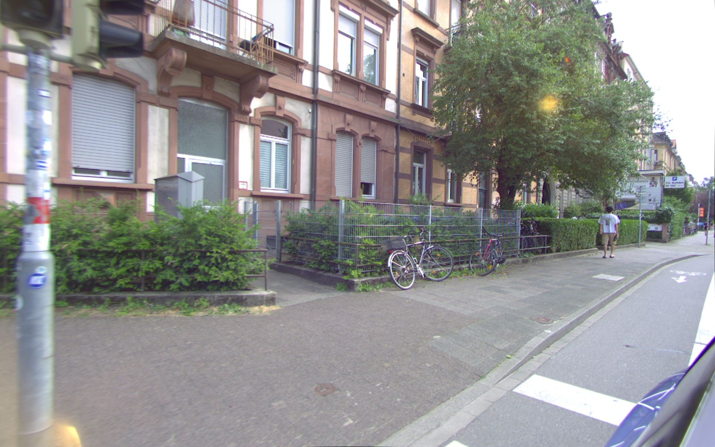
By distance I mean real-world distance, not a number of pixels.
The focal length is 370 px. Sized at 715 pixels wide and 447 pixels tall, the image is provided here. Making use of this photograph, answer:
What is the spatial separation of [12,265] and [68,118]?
3336mm

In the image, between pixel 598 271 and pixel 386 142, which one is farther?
pixel 386 142

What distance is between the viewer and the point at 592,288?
23.9 ft

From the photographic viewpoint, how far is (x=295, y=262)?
8146mm

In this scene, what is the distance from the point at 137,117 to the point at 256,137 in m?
2.81

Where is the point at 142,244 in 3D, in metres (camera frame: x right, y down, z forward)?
(-2.82, 0.32, 4.97)

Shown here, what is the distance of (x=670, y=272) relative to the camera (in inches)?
394

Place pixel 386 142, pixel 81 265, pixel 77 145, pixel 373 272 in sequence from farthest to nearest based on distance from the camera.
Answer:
pixel 386 142, pixel 77 145, pixel 373 272, pixel 81 265

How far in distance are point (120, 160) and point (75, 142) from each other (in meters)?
0.82

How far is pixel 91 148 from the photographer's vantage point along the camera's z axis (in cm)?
745

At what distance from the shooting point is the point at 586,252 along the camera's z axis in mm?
13534

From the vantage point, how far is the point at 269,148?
1040cm

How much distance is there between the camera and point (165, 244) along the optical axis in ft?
16.9

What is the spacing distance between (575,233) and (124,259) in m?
13.5

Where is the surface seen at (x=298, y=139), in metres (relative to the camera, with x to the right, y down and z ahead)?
(-1.59, -2.23, 10.72)

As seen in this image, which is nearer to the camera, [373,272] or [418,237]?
[373,272]

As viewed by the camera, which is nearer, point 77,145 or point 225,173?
point 77,145

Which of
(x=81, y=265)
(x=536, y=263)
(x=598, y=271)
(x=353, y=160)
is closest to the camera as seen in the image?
(x=81, y=265)

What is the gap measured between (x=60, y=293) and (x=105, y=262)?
25.9 inches

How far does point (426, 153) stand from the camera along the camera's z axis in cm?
1561

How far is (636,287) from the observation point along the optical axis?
7922mm

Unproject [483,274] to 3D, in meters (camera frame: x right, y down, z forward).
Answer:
(2.93, 1.19, 8.27)

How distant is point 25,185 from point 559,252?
1387 centimetres
